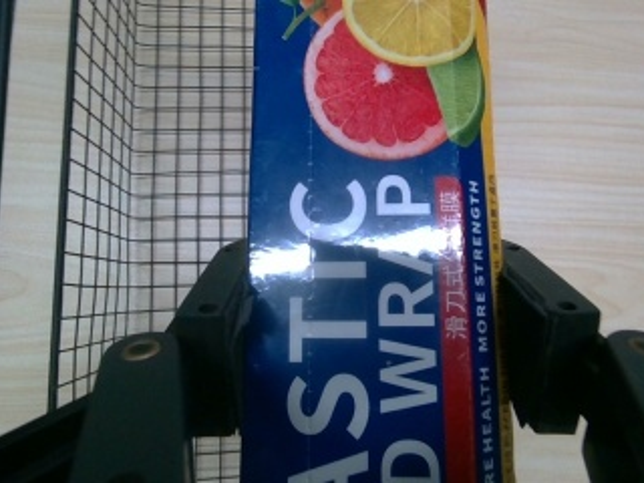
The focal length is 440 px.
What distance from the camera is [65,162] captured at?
0.600 feet

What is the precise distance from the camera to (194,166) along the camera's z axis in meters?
0.256

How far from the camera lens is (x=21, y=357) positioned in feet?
0.784

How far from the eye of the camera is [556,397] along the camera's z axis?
0.074 m

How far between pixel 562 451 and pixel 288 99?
26.9cm

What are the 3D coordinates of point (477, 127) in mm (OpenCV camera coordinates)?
(32, -23, 88)

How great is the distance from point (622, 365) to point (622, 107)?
290 millimetres

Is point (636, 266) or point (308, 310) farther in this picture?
point (636, 266)

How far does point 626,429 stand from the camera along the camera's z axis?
5.6 centimetres

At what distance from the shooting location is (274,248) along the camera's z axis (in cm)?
8.4

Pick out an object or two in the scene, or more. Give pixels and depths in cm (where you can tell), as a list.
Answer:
- long blue plastic wrap box (373,250): 8.3 cm
- basket mesh (159,151)

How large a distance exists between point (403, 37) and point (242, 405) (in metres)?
0.080

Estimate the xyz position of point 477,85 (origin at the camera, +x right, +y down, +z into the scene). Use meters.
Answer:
(0.032, -0.032, 0.090)

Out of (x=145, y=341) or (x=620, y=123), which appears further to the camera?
(x=620, y=123)

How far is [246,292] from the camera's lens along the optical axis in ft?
0.271

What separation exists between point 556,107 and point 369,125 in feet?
0.809

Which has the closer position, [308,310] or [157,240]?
[308,310]

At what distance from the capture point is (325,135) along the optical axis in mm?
87
